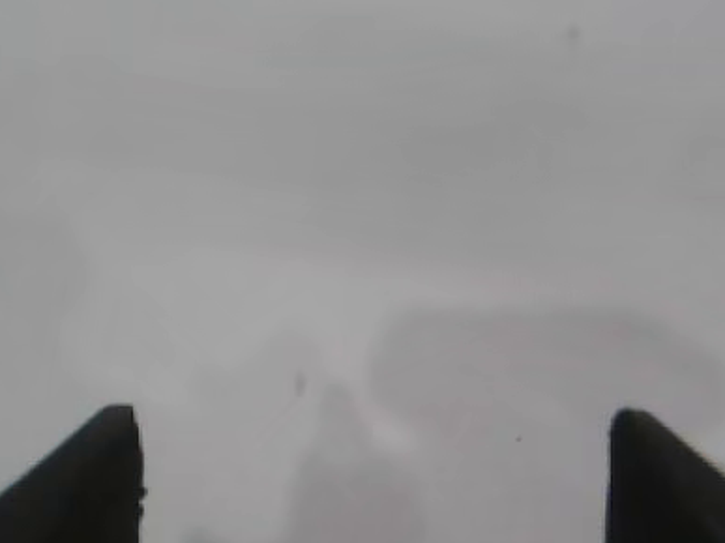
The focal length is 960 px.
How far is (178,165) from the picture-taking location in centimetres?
26.4

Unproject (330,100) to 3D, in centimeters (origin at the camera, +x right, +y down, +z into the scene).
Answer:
(-0.9, -4.7, 26.0)

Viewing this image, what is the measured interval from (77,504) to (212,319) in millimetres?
155

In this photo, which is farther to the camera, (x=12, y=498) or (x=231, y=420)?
(x=231, y=420)

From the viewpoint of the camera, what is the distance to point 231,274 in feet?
0.835

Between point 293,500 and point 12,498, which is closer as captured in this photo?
point 12,498

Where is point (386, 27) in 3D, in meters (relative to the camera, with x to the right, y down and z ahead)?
(0.007, -0.067, 0.261)

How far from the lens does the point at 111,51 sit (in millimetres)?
276

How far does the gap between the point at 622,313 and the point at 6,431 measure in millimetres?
161

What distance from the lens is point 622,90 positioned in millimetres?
245

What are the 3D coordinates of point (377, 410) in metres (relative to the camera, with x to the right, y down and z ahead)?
(0.004, 0.035, 0.240)

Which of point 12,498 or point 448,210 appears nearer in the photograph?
point 12,498

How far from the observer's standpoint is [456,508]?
0.759 ft

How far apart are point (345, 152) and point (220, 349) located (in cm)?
6.1

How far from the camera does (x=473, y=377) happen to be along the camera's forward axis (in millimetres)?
237

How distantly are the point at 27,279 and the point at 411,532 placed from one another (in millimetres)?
124

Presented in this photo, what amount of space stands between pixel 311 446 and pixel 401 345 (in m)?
0.033

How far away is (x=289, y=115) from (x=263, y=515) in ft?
0.344

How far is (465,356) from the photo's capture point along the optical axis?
0.239m

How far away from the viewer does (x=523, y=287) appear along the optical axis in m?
0.239

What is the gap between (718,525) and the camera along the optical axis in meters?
0.093
